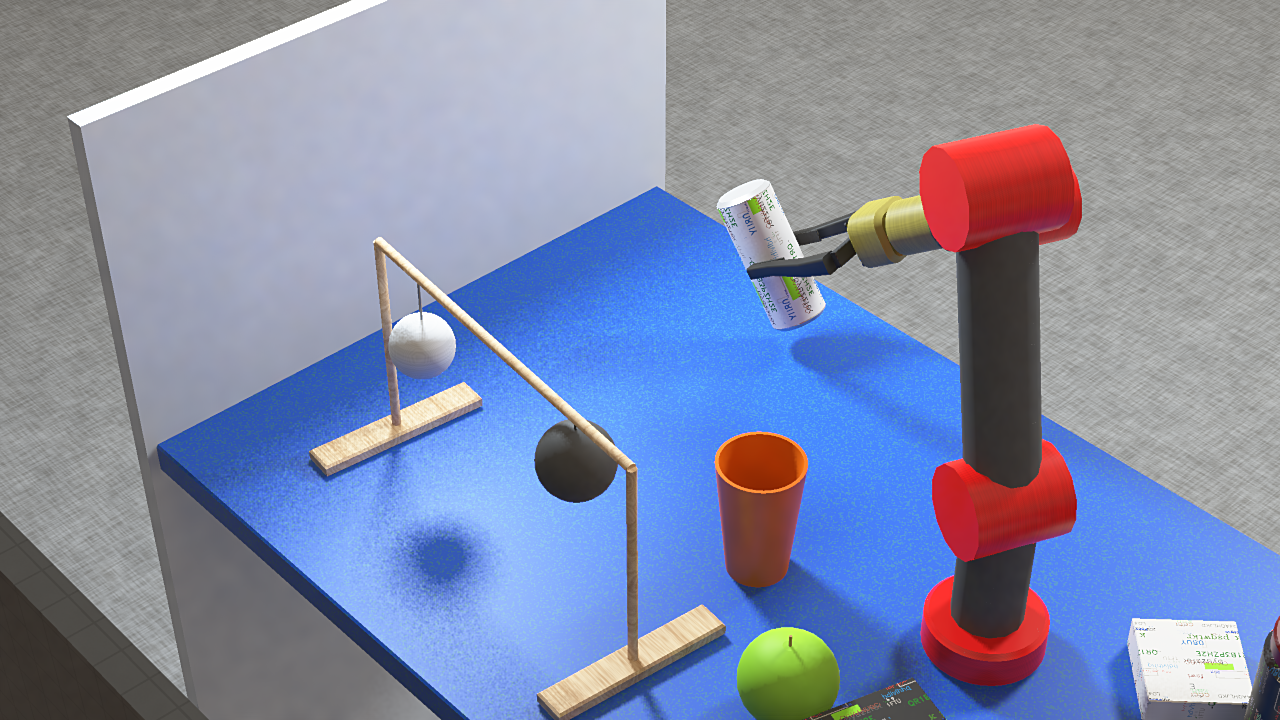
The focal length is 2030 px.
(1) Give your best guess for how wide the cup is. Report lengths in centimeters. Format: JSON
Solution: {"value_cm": 6}
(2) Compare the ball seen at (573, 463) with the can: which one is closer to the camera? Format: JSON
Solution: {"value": "ball"}
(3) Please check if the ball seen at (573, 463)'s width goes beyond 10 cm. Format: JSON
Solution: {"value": false}
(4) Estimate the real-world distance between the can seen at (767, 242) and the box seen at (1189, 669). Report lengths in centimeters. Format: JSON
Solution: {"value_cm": 54}
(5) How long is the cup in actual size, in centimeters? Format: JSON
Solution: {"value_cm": 13}
